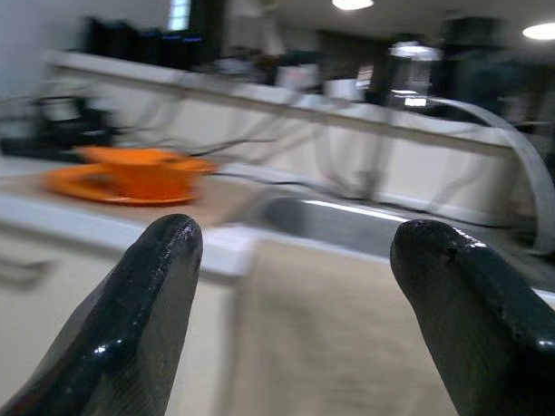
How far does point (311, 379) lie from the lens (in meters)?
0.439

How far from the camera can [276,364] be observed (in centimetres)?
44.7

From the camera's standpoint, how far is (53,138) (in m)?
0.778

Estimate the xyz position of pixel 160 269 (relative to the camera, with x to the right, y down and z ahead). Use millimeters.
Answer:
(-22, 12, 69)

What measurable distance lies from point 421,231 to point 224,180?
77.5 centimetres

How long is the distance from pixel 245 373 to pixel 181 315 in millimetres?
422

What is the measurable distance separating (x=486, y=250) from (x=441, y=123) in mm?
892

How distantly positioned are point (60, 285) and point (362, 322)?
0.395m

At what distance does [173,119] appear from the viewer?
0.963 metres

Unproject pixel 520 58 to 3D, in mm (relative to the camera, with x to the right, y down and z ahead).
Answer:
(587, -361, 885)

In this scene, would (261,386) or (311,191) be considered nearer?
(261,386)

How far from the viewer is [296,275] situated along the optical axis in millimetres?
411

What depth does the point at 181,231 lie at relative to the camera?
0.283 ft

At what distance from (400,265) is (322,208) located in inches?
29.94

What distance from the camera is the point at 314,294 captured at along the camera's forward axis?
0.409m

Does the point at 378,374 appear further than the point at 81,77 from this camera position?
No

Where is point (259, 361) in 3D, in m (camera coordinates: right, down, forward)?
(-0.022, 0.188, 0.452)

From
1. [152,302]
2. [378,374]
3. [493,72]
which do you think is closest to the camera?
[152,302]

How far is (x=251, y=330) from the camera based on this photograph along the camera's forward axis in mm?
438

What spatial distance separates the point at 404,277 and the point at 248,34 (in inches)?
38.42

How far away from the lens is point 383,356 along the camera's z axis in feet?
1.347

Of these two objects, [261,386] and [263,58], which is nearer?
[261,386]

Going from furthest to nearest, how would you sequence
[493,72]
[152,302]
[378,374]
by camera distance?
[493,72], [378,374], [152,302]
